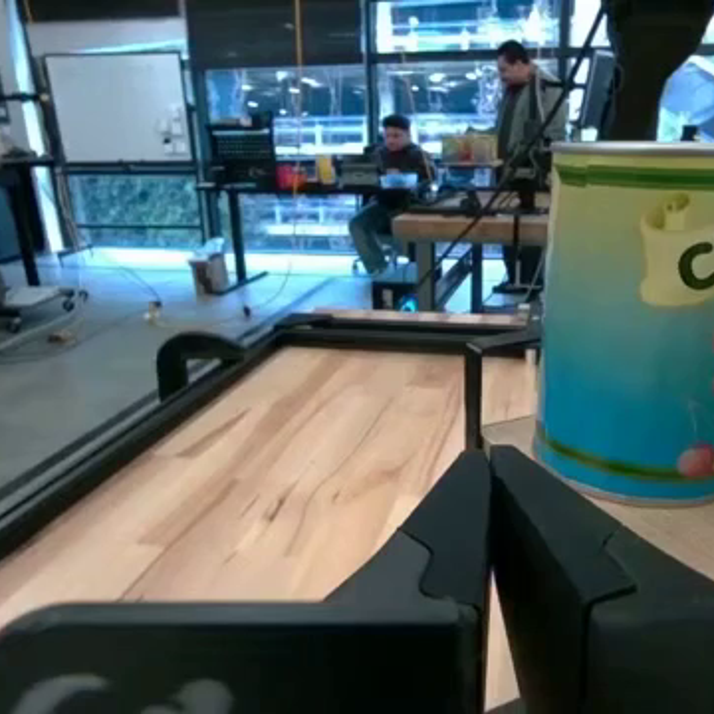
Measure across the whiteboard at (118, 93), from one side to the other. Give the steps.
Actual span ≈ 79.6 cm
Opposite edges: (117, 53), (120, 162)
Apparent span = √((120 − 117)² + (162 − 53)²) = 109 px
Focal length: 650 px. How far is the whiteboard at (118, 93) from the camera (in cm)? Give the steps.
Distance = focal length × actual span / apparent span = 650 × 79.6 / 109 = 474.7 cm
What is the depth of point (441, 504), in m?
0.082
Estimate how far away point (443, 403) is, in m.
0.638
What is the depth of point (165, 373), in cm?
72.0
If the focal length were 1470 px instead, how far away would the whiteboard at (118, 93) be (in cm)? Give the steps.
Distance = focal length × actual span / apparent span = 1470 × 79.6 / 109 = 1073.5 cm
